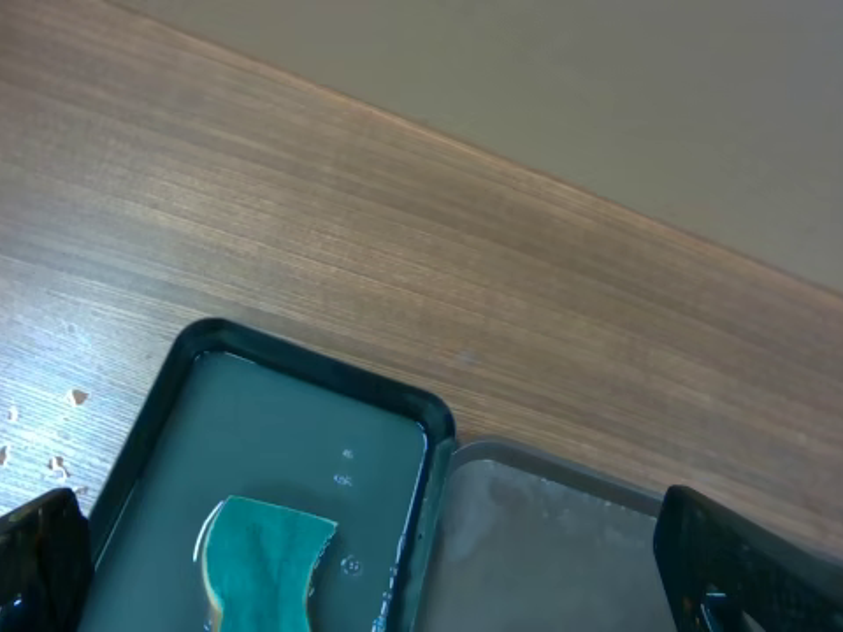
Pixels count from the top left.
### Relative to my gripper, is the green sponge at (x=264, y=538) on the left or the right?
Relative to the gripper, the green sponge at (x=264, y=538) is on the left.

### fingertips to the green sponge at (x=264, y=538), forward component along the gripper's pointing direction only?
The green sponge at (x=264, y=538) lies ahead of the gripper tips, along the gripper axis, by 0.167 metres.

